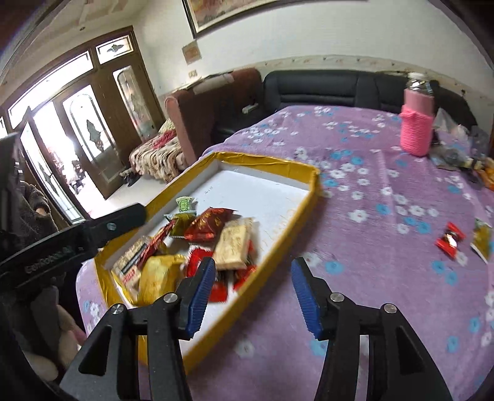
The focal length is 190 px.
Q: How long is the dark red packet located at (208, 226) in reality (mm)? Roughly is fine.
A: around 57 millimeters
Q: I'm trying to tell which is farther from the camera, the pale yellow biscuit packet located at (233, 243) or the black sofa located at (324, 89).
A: the black sofa
